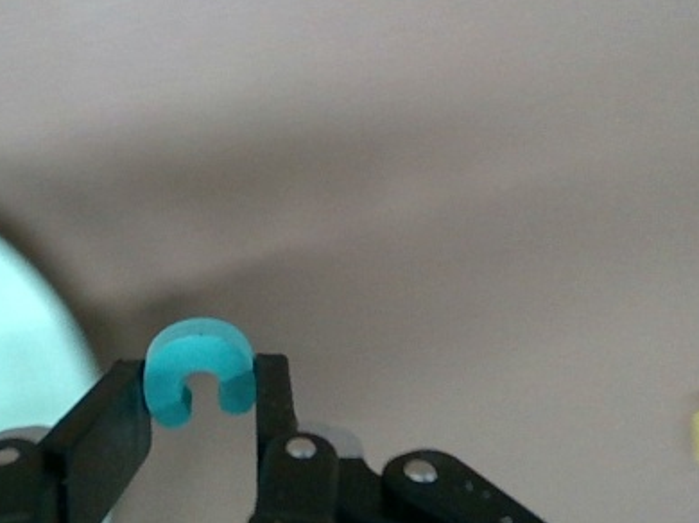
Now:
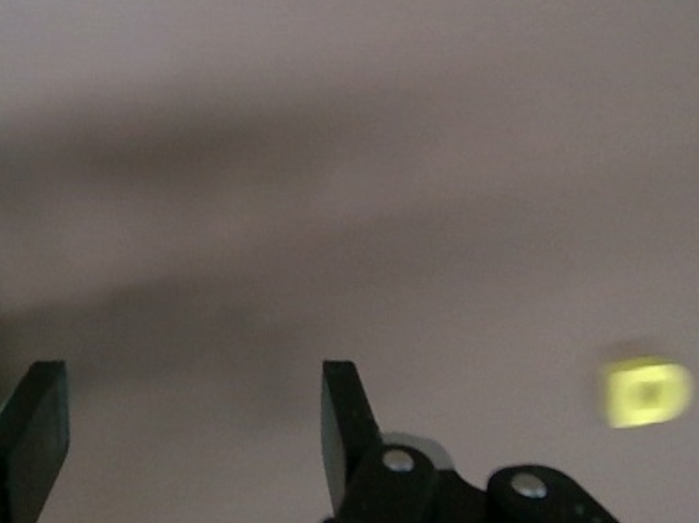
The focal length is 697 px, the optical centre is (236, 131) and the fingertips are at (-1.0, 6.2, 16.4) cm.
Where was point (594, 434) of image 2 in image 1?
[689, 481]
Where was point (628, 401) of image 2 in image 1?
out of view
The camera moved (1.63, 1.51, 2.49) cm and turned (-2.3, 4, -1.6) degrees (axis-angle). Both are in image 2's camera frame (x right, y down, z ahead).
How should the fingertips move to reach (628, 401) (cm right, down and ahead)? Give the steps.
Match in image 1: out of view, so can't triangulate
Estimated depth ≈ 25.7 cm
Right of the camera ≈ 14.6 cm
Down from the camera ≈ 10.1 cm
From the fingertips = (right, down, depth) - fingertips = (14.6, 10.1, 25.7) - (-1.0, 6.2, 16.4) = (15.6, 3.9, 9.3) cm
Between the fingers? no
